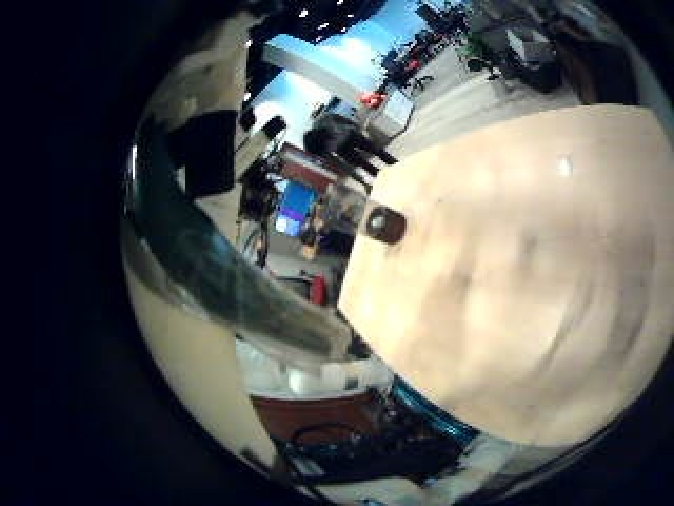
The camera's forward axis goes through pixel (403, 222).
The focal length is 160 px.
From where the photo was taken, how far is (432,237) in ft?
1.393

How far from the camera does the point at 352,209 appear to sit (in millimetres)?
405

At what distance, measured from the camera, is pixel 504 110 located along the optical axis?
44.98 inches

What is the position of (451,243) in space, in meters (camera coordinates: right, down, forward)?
(0.116, 0.050, 0.373)

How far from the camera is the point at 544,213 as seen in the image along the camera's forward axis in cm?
23.4

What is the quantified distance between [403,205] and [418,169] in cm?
15.1

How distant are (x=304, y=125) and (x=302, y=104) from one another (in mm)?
652

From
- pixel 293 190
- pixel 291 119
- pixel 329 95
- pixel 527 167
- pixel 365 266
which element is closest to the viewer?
pixel 527 167

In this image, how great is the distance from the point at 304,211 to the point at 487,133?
197.4 cm

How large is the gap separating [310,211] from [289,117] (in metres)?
3.193

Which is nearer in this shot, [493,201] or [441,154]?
[493,201]

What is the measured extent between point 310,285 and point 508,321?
2381mm

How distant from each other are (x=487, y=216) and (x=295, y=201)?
1993 mm

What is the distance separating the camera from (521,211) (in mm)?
270

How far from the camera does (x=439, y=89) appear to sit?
7.295ft

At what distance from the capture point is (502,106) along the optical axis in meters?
1.171

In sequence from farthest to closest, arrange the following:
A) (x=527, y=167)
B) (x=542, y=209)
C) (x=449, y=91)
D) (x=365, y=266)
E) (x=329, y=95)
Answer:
1. (x=329, y=95)
2. (x=449, y=91)
3. (x=365, y=266)
4. (x=527, y=167)
5. (x=542, y=209)

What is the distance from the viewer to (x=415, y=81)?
2.909 m

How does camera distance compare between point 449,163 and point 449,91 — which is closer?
point 449,163

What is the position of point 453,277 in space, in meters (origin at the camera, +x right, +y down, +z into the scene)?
(0.113, 0.123, 0.338)

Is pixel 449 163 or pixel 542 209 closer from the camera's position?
pixel 542 209

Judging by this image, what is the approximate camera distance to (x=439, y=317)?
32.5cm

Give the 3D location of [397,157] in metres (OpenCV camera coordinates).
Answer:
(-0.109, -1.027, 2.359)
